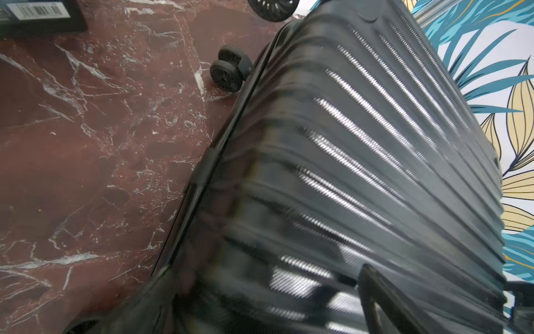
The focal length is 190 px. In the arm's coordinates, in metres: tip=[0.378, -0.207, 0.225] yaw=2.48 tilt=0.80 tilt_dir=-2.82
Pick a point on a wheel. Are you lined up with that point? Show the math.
Wheel: at (225, 74)
Spot straight below the gripper: (196, 225)
Offset right in the picture ≈ 0.022 m
Offset up in the picture ≈ 0.210 m
Picture right, in the arm's axes = (cos(yaw), sin(yaw)) = (cos(2.48), sin(2.48)) = (-0.789, 0.614)
Picture up, in the arm's axes = (-sin(yaw), cos(yaw)) = (-0.614, -0.789)
Move = offset right × picture right + offset up × picture up = 0.022 × (-0.789, 0.614) + 0.210 × (-0.614, -0.789) = (-0.146, -0.152) m
Goal = tip + move = (0.378, -0.207) + (-0.146, -0.152) = (0.232, -0.359) m
Length of the move = √((-0.146)² + (-0.152)²) = 0.211 m
Lined up (within 0.02 m)? 0.211 ≥ 0.02, so no
